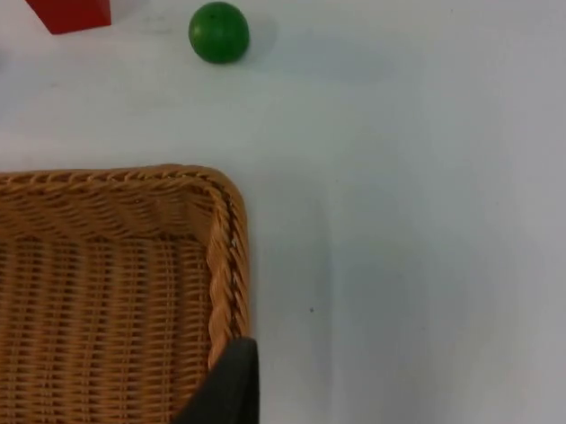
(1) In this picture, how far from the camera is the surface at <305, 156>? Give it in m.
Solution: approximately 0.404 meters
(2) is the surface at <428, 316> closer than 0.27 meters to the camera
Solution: no
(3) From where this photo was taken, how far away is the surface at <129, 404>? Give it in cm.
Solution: approximately 34.6 centimeters
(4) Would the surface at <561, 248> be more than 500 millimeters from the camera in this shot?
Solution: no
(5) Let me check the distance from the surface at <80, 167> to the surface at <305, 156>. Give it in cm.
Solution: approximately 16.7 centimeters
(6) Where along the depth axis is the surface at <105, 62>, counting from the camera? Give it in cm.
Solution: approximately 44.2 centimeters
